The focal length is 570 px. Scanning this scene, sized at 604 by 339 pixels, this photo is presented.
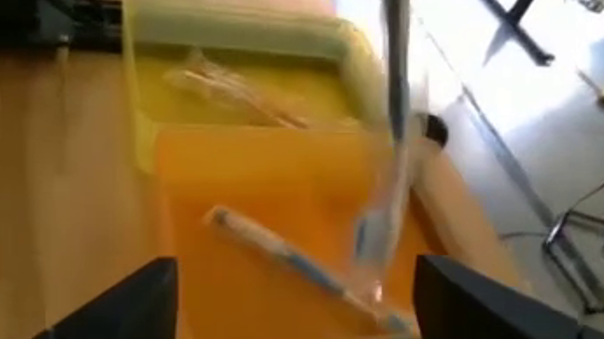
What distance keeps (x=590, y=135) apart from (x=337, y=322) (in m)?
2.466

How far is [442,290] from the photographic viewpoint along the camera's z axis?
0.307 feet

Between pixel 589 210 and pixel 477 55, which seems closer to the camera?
pixel 589 210

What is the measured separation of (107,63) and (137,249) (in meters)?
0.225

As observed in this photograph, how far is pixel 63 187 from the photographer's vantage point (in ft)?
1.389

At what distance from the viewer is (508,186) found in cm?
210.2

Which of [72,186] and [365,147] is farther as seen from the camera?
[365,147]

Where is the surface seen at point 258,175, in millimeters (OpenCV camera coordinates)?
(-38, 5, 476)

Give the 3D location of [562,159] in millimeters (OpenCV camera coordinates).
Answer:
(1028, -37, 2340)

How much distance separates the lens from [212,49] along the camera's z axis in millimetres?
596

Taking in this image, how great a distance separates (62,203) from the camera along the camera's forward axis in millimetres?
412

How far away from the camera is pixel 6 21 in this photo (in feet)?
1.642

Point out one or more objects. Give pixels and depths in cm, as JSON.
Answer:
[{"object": "yellow tray", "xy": [177, 105], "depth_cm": 53.0}]

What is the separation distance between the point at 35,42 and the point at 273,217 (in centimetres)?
27.8

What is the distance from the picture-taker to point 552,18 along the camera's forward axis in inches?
134.73

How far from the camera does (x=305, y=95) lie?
0.605 metres

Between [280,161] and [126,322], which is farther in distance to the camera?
[280,161]

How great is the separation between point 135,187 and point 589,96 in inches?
111.20
